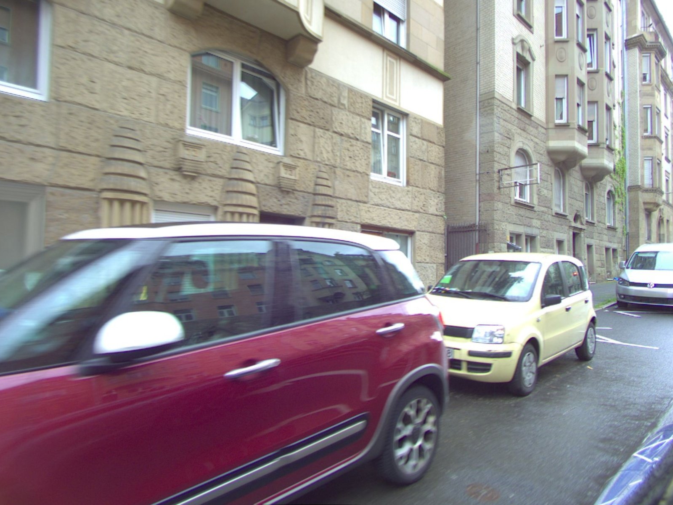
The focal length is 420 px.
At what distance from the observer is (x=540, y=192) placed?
1597 cm

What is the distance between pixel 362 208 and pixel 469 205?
21.0 ft

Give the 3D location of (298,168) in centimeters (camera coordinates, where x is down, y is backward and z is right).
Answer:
(-153, -783, -72)

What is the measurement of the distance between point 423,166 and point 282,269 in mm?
9291

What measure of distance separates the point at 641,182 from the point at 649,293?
19.8m

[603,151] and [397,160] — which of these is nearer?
[397,160]

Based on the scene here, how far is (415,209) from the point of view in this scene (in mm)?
10550

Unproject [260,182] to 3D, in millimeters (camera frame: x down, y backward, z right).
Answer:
(-1205, -7383, -1368)

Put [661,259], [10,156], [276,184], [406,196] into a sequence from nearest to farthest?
[10,156]
[276,184]
[406,196]
[661,259]

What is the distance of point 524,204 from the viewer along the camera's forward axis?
14998 millimetres

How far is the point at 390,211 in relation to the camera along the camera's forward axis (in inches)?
388

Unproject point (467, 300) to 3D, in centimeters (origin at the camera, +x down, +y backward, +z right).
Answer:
(55, -510, 155)

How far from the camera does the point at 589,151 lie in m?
17.6

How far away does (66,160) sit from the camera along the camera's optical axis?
5.24m

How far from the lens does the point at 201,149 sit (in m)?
6.46

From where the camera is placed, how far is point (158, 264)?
172 cm

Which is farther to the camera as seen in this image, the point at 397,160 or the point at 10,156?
the point at 397,160

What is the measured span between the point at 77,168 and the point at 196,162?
167cm

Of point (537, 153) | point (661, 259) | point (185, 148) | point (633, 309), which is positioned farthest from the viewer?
point (537, 153)

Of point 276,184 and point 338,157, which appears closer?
point 276,184

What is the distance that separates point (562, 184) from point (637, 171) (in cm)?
1333

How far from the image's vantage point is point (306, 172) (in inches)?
320

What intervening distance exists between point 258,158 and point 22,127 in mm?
3479
